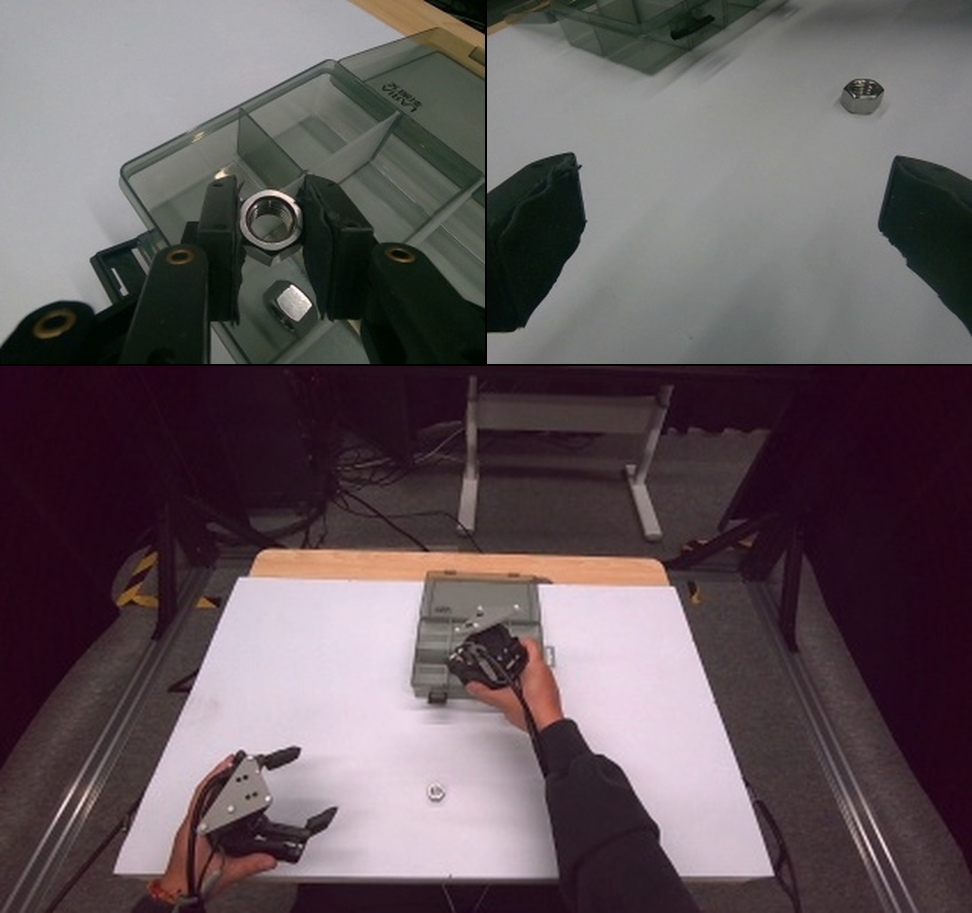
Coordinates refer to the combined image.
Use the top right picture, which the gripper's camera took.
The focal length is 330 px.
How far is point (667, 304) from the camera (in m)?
0.14
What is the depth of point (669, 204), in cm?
17.5
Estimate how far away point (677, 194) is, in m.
0.18
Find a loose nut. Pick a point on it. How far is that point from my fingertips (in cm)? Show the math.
Where the fingertips would meet: pixel (737, 187), depth ≈ 11.2 cm
Loose nut: pixel (863, 96), depth ≈ 20.1 cm
Ahead = object depth − fingertip depth = 20.1 − 11.2 = 8.9 cm
Right of the fingertips ≈ 8.6 cm
Down from the fingertips ≈ -5.5 cm
Distance = √(ahead² + right² + down²) = √(8.9² + 8.6² + (-5.5)²) = 13.5 cm
